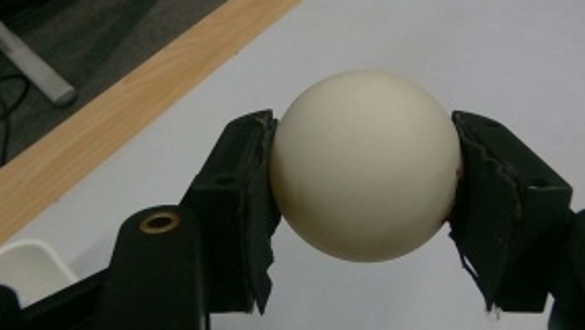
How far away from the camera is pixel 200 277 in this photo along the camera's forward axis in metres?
0.062

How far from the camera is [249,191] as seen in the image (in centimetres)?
7.8

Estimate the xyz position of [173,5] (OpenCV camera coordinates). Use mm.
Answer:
(-417, -564, 1548)

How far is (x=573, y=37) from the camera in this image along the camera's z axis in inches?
14.39

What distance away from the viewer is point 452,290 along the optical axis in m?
0.268

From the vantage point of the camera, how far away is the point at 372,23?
0.415m

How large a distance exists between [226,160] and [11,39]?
5.563ft

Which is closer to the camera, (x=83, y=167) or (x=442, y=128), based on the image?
(x=442, y=128)

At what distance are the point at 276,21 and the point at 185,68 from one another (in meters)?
0.109

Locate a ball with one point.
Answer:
[364, 165]

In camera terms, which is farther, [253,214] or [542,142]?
[542,142]

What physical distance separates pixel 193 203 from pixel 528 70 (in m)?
0.360

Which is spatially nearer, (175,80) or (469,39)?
(469,39)

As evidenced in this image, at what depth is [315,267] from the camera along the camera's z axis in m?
0.290

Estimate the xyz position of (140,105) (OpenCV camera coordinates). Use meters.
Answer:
(-0.145, -0.058, 0.433)

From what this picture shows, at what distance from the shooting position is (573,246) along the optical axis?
67 mm

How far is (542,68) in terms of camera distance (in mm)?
353

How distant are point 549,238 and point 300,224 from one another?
4.6cm
